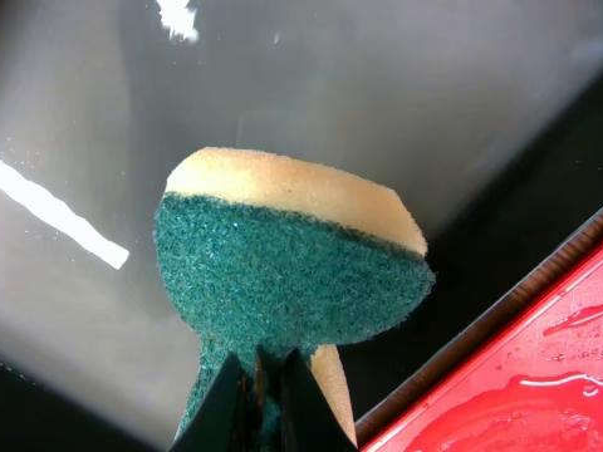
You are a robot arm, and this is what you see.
need distance point [18, 379] to point [128, 32]
I need it in cm.
=> 16.1
How far back from the lens is point [128, 32] (cm)?
=> 13.0
Please report the distance between the lens and point [18, 379]. I need it in cm.
=> 17.7
